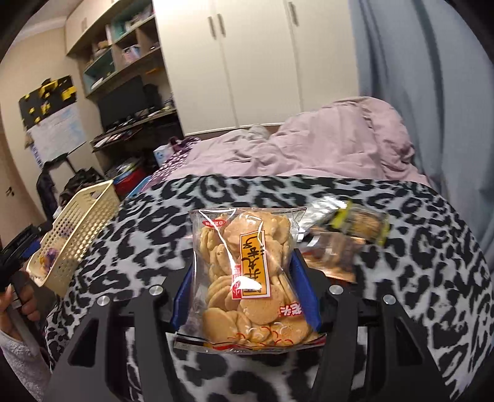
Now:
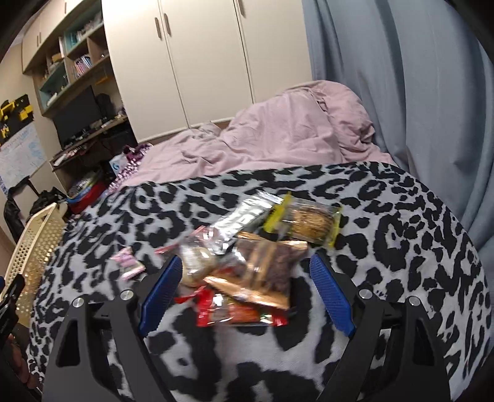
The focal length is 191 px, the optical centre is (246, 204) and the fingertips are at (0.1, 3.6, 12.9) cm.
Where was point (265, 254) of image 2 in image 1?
[338, 243]
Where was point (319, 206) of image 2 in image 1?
[374, 212]
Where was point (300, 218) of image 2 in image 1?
[360, 219]
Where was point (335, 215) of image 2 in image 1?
[384, 221]
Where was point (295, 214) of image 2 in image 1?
[356, 216]
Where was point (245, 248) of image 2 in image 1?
[325, 236]
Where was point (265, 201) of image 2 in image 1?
[330, 203]
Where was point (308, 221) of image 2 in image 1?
[367, 223]
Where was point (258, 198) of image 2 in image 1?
[325, 201]
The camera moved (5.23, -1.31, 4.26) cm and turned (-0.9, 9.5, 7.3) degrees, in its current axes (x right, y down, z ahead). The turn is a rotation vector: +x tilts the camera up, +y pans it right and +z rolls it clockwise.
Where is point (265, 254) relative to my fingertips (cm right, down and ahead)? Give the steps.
Same point in image 1: (338, 243)
Lens distortion: too large to triangulate
Estimated depth ≈ 14.0 cm
Right of the camera = (x - centre x) × depth / focal length = (265 - 246) × 14.0 / 191 = 1.4 cm
Down from the camera = (y - centre y) × depth / focal length = (254 - 204) × 14.0 / 191 = 3.7 cm
From the fingertips = (right, down, depth) - fingertips = (1.4, 3.7, 14.0) - (0.1, 3.6, 12.9) = (1.3, 0.1, 1.1) cm
Would closing now pinch that exact spot? maybe
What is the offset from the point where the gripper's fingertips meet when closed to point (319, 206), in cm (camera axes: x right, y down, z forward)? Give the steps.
Same point in image 1: (374, 212)
Lens distortion: too large to triangulate
Estimated depth ≈ 18.0 cm
Right of the camera ≈ 7.3 cm
Down from the camera ≈ 0.2 cm
From the fingertips = (right, down, depth) - fingertips = (7.3, 0.2, 18.0) - (0.1, 3.6, 12.9) = (7.2, -3.4, 5.1) cm
Would closing now pinch that exact spot? no
